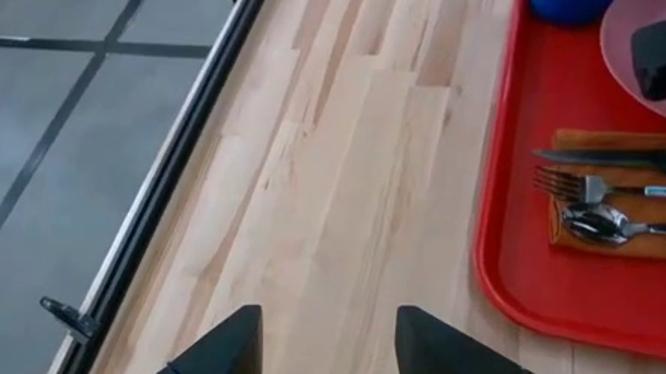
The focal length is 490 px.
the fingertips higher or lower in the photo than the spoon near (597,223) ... Lower
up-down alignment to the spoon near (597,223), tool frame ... Down 65 millimeters
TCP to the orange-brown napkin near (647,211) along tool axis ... 298 millimeters
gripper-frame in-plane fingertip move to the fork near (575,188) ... Right 240 millimeters, then down 42 millimeters
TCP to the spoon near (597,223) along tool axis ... 297 millimeters
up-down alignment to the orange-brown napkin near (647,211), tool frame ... Down 54 millimeters
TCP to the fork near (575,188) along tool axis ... 326 millimeters
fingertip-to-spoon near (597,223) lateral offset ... Right 248 millimeters
